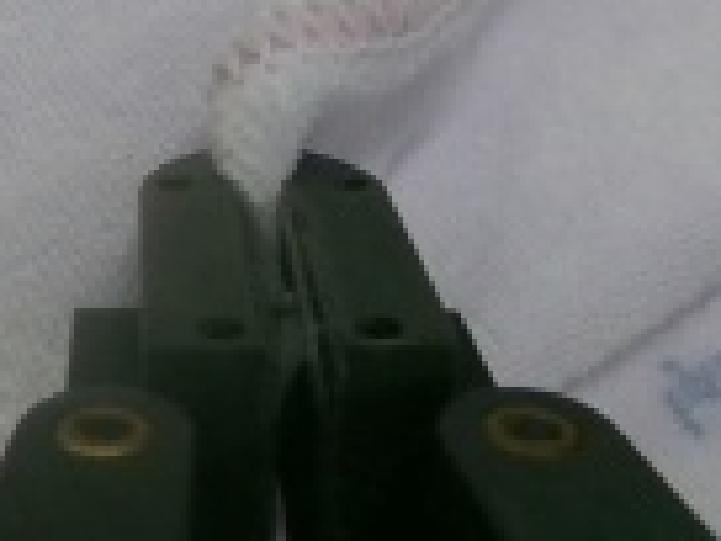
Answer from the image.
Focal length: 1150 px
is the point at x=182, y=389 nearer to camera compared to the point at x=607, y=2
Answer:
yes
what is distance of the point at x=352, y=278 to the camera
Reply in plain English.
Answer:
The image puts the point at x=352, y=278 at a depth of 8.7 centimeters.
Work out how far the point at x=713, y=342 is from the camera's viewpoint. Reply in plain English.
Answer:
In this image, the depth of the point at x=713, y=342 is roughly 13.8 centimeters.
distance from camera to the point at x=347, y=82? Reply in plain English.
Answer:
From where the picture was taken, the point at x=347, y=82 is about 12.5 centimeters away.
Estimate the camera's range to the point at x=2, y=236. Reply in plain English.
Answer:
The point at x=2, y=236 has a depth from the camera of 10.3 centimeters.
